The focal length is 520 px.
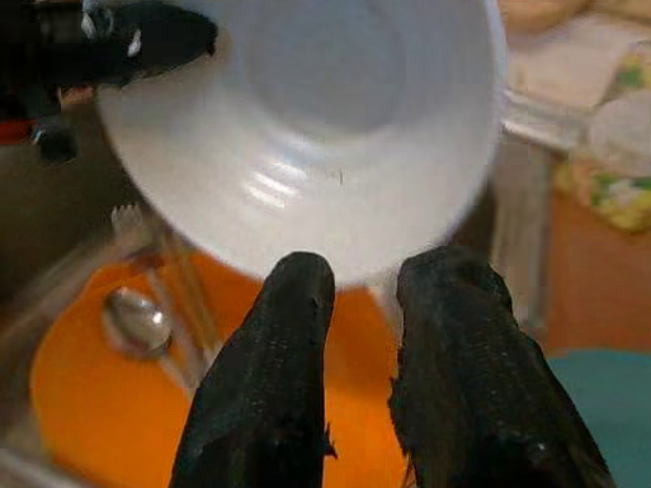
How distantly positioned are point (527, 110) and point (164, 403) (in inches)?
15.89

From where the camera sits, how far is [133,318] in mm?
362

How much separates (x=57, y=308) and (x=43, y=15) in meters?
0.292

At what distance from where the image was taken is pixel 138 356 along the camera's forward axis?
34.4 centimetres

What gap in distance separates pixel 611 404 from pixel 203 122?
22.6cm

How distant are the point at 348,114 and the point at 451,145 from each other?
2.40 inches

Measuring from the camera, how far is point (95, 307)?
1.179 ft

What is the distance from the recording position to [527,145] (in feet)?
1.505

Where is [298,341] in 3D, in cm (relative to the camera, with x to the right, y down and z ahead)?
(-0.4, 1.3, 7.1)

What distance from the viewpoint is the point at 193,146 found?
9.62 inches

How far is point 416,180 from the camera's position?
21.5 cm

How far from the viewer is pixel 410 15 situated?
197mm

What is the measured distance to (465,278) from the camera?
8.5cm

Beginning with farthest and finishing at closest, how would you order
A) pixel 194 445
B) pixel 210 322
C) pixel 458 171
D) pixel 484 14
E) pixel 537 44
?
pixel 537 44, pixel 210 322, pixel 458 171, pixel 484 14, pixel 194 445

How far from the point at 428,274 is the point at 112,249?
0.440 m

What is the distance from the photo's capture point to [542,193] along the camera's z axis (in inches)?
15.79

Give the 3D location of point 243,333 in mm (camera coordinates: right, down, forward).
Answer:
(-12, 13, 75)

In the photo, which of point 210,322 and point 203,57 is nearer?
point 203,57

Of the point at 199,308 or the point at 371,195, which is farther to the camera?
the point at 199,308

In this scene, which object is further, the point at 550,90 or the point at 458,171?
the point at 550,90

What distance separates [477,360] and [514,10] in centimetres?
46.2

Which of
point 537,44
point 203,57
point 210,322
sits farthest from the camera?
point 537,44

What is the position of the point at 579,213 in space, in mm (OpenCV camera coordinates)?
(198, -24, 397)
